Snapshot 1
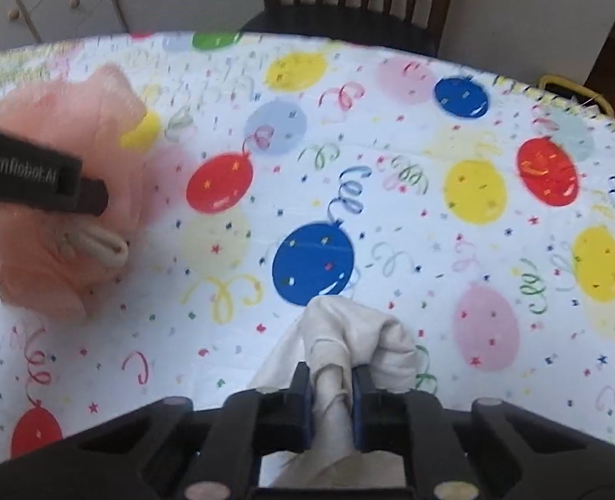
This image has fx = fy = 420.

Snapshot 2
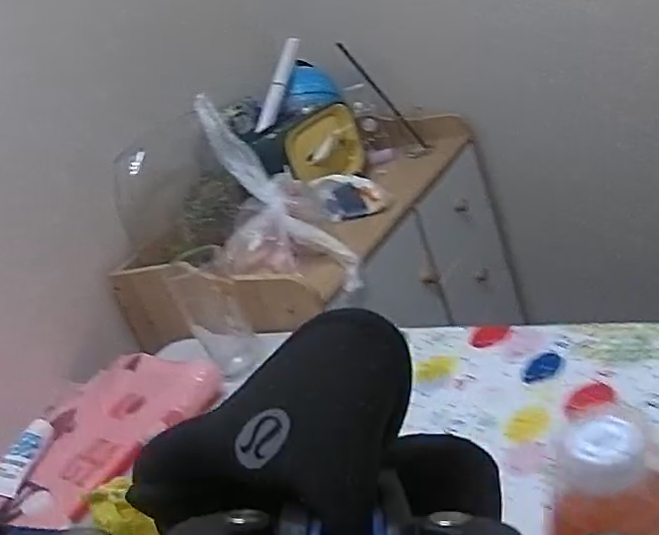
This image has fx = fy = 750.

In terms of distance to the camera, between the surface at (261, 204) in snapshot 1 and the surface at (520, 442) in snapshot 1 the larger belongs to the surface at (261, 204) in snapshot 1.
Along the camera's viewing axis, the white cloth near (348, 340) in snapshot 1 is 14.7 cm out.
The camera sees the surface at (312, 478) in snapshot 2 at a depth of 12.3 cm.
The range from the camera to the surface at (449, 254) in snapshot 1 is 19.8 cm.
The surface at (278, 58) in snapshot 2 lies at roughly 140.9 cm from the camera.
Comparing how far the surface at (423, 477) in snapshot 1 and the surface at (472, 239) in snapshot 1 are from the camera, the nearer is the surface at (423, 477) in snapshot 1.
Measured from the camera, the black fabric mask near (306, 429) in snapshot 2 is 12.9 cm away.
